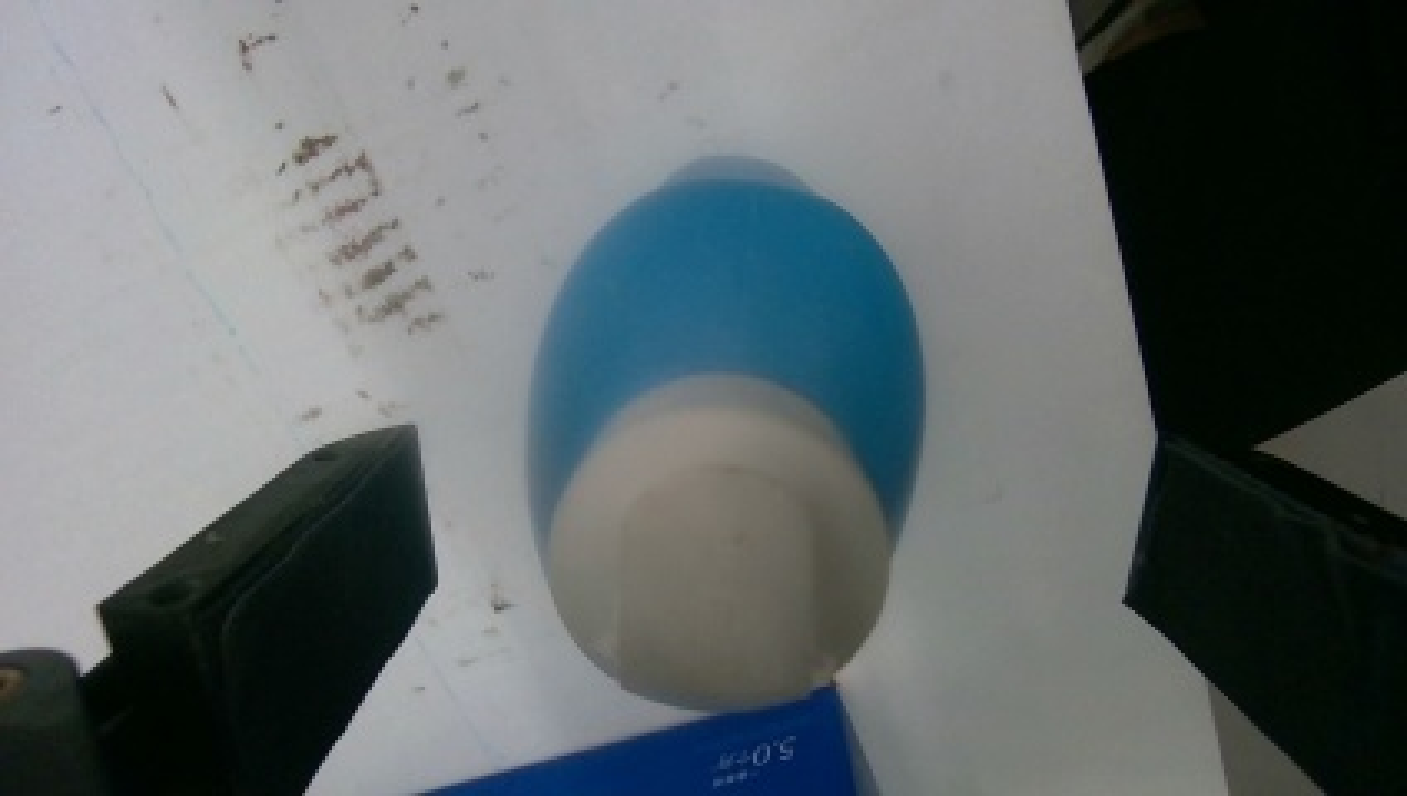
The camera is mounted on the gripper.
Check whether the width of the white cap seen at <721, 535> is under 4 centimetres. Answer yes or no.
Yes

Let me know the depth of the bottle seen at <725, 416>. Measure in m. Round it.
The bottle seen at <725, 416> sits about 0.06 metres away.

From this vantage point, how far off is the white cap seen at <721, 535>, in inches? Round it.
Approximately 2 inches.

